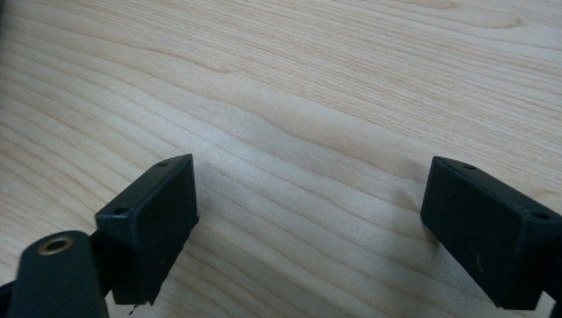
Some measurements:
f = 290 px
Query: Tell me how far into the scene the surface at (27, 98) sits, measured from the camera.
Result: about 126 mm
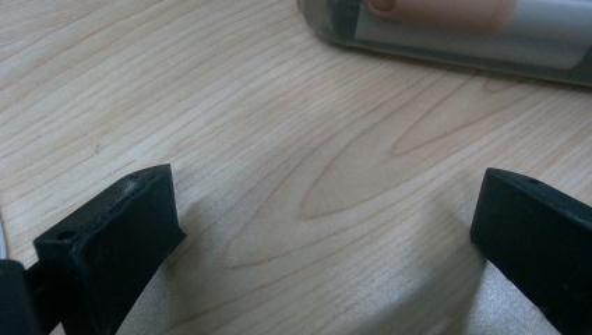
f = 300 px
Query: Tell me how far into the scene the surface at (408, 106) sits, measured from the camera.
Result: about 118 mm
